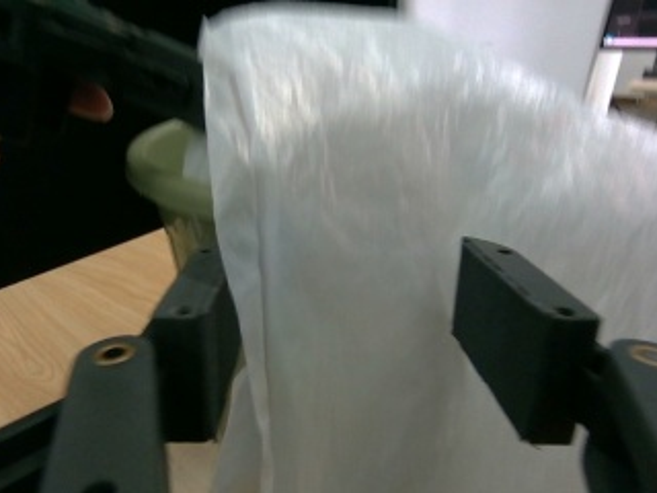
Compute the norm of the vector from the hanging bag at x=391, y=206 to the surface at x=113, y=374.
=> 7.6 centimeters
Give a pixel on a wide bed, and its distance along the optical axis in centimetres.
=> not in the image
